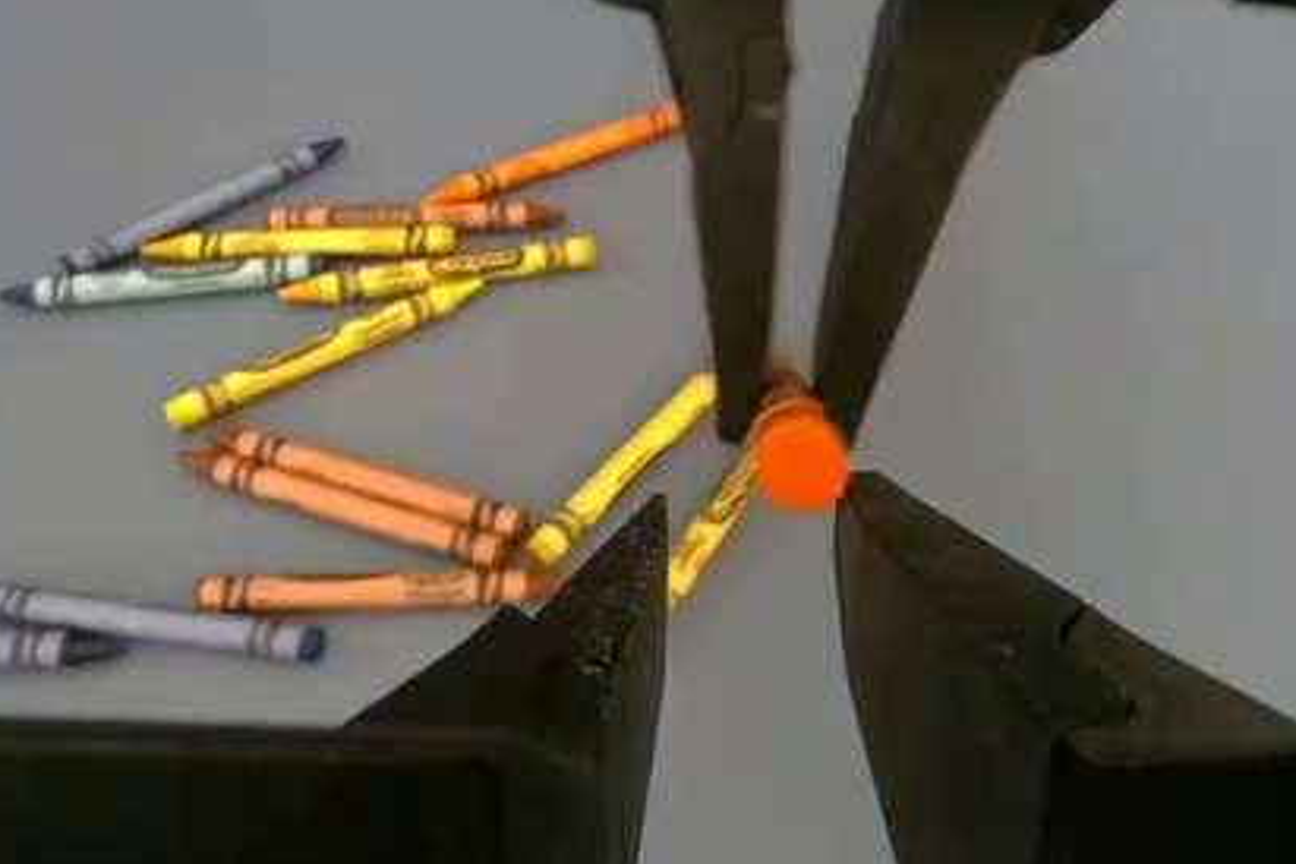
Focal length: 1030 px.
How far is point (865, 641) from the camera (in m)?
0.092
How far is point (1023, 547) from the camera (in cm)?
26.2
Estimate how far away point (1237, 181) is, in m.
0.338
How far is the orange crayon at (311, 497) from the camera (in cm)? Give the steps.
Actual size ≈ 9.0 cm
Endpoints: (180, 458), (506, 556)
Size in pixels = sqrt((506 - 180)^2 + (556 - 458)^2) = 340 px
Distance = focal length * actual size / size in pixels = 1030 * 9.0 / 340 = 27.3 cm
